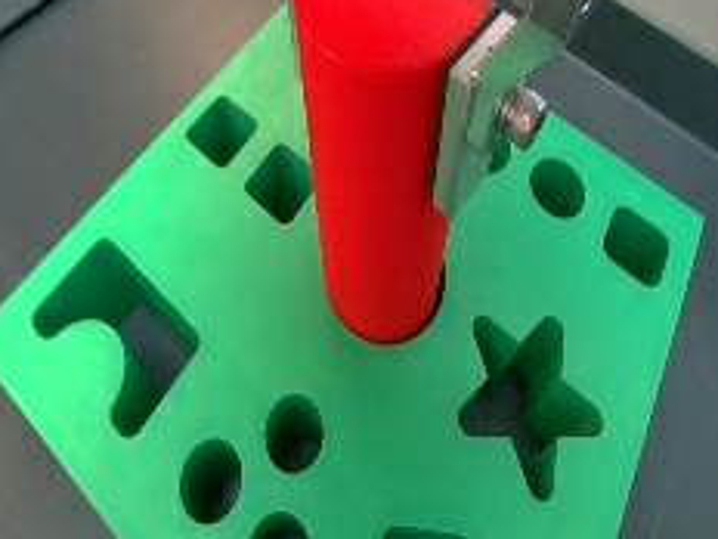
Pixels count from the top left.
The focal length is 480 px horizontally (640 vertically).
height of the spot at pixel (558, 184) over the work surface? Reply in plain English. The spot at pixel (558, 184) is 4 cm above the work surface.
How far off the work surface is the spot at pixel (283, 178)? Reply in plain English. Measured up from the work surface, the spot at pixel (283, 178) is at 3 cm.
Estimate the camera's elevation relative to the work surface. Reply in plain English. The lens's height over the work surface is 23 cm.
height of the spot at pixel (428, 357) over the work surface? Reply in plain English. Relative to the work surface, the height of the spot at pixel (428, 357) is 5 cm.
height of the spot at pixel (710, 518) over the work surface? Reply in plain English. Relative to the work surface, the height of the spot at pixel (710, 518) is 0 cm.
